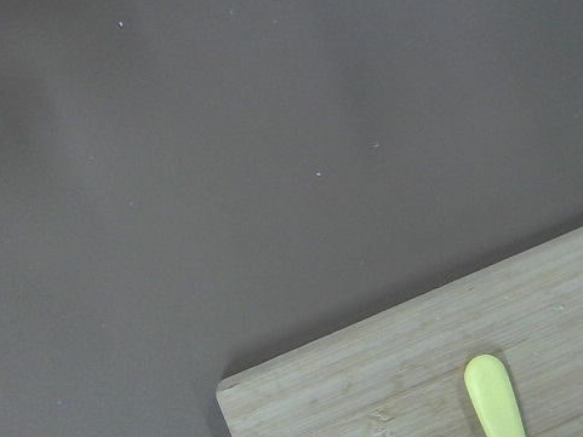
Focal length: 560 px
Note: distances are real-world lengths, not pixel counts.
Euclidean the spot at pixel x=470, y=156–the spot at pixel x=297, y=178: 9.7 cm
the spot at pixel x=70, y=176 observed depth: 30.1 cm
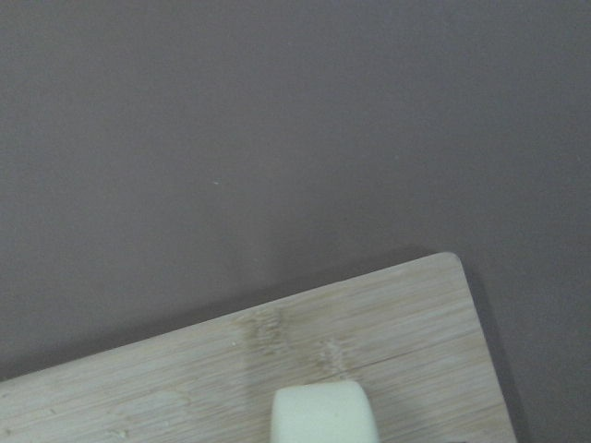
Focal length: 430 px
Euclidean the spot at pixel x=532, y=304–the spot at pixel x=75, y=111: 22.6 cm
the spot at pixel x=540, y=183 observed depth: 20.2 cm
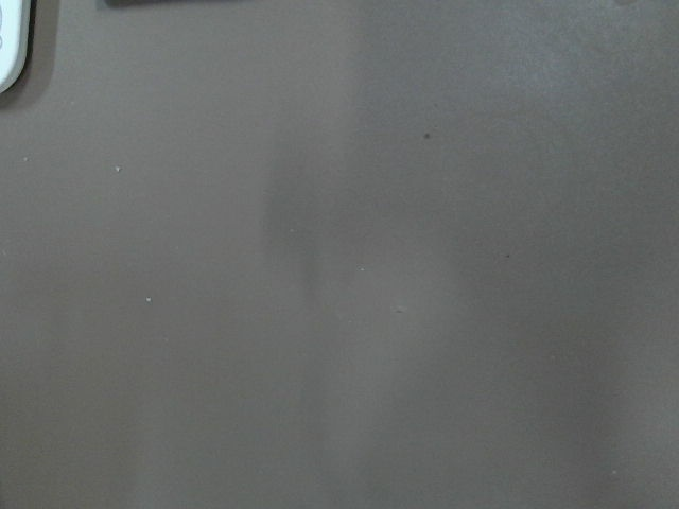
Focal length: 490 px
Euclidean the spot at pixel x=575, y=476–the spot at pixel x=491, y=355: 7.0 cm
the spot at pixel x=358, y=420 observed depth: 27.4 cm
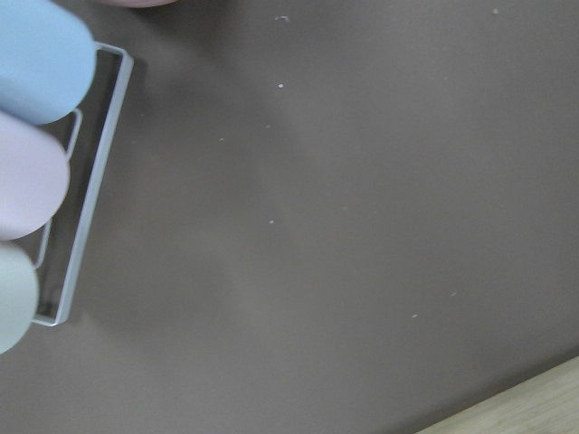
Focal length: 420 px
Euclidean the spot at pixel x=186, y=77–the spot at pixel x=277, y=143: 9.0 cm
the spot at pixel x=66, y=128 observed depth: 33.8 cm
